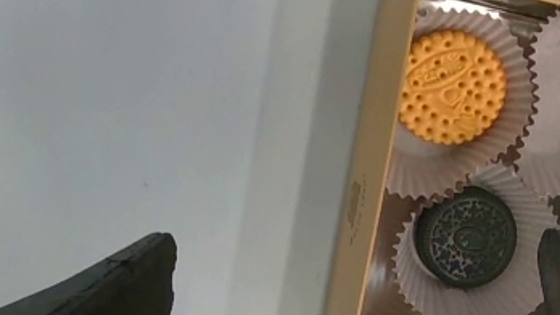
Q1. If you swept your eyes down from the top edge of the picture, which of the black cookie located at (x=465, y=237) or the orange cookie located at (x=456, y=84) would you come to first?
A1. the orange cookie

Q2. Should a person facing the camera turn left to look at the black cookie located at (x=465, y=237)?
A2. yes

